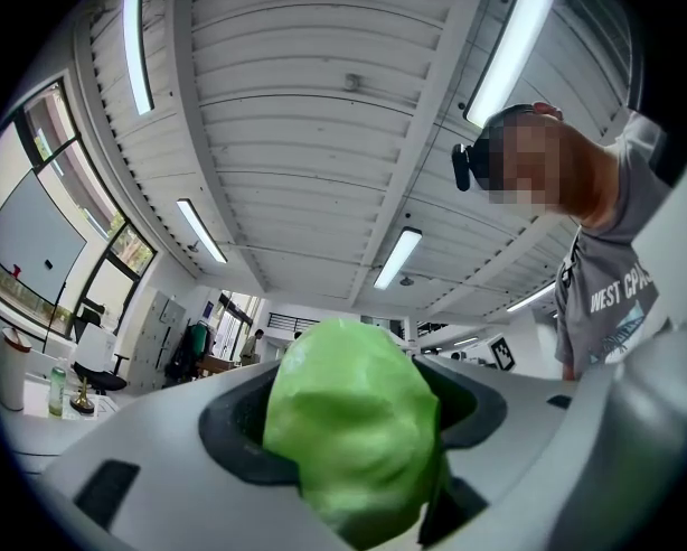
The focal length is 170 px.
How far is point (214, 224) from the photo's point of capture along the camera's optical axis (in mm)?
2208

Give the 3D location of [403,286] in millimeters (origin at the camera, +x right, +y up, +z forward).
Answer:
(1141, -202, 3113)

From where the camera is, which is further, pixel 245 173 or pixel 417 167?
pixel 245 173

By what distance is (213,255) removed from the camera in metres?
2.250

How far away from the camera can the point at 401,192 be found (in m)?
1.365

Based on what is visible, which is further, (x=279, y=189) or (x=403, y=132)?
(x=279, y=189)

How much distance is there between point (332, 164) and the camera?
55.50 inches

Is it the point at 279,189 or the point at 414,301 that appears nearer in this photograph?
the point at 279,189

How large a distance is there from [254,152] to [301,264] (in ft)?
6.033

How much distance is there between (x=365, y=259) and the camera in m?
2.347

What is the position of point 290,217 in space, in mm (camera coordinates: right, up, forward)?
(-664, 719, 2018)

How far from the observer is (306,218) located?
2.013 metres

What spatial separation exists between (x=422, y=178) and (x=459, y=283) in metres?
2.119

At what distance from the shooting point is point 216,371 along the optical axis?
298.8cm

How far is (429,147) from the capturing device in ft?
3.747

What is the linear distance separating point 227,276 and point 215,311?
2107mm

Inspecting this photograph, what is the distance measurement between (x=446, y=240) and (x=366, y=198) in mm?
1199
